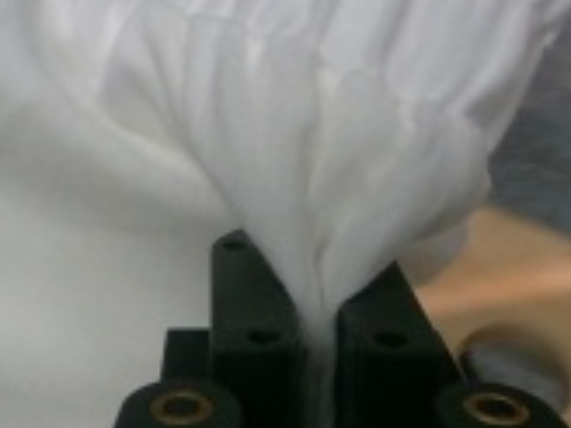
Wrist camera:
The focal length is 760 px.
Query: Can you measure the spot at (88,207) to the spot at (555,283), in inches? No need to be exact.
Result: 12 inches or so.
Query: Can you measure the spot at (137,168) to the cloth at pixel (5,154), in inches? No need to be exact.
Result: 1 inch or so.
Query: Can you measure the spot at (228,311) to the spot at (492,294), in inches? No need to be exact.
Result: 12 inches or so.
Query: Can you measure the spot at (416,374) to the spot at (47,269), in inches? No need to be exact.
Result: 2 inches or so.
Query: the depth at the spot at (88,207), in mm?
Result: Estimated at 105 millimetres.
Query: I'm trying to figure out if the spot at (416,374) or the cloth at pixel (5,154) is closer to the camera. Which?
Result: The spot at (416,374) is the nearer one.
